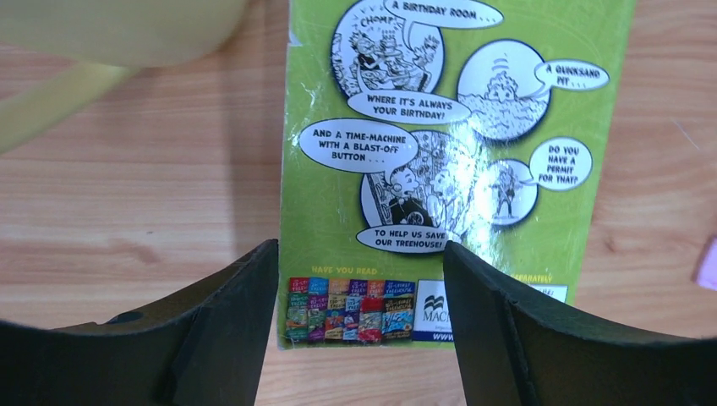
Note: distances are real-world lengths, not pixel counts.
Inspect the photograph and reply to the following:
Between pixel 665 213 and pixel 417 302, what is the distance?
0.138 meters

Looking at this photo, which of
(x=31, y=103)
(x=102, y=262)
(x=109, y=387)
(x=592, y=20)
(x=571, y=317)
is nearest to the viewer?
(x=109, y=387)

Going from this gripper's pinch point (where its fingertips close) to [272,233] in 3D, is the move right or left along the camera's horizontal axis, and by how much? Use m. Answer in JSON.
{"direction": "left", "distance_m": 0.041}

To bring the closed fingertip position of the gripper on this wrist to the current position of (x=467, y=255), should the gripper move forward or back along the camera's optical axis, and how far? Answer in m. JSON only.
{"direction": "back", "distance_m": 0.022}

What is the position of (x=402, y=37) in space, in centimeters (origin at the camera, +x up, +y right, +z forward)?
(6.0, 1.3, 13.0)

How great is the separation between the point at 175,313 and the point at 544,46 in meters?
0.147

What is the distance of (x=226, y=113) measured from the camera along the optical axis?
156 mm

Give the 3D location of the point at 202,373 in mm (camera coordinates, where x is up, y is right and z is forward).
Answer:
(-35, -35, 77)

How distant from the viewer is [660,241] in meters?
0.184

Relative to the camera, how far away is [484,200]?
143 millimetres

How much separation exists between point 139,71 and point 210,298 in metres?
0.115

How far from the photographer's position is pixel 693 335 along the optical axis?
196mm

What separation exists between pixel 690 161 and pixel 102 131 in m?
0.272

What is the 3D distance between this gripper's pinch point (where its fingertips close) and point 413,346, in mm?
46

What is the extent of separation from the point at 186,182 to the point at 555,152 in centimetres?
15.5

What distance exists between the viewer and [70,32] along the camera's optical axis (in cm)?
8.4

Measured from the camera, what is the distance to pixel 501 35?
13.3 cm

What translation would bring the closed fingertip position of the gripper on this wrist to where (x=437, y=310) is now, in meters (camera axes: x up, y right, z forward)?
(-0.026, 0.031, 0.001)

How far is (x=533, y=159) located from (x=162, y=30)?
13.5cm

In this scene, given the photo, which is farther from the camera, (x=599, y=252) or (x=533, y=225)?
(x=599, y=252)

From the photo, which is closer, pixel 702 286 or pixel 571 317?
pixel 571 317

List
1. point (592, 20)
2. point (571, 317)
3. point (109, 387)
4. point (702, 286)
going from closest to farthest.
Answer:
point (109, 387) → point (571, 317) → point (592, 20) → point (702, 286)

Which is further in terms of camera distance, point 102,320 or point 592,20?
point 102,320

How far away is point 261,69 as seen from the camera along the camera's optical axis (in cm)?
15.4

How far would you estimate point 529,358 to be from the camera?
7.2 centimetres

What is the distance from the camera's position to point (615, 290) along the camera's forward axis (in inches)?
7.37

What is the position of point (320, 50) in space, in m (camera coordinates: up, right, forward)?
(0.055, -0.016, 0.129)
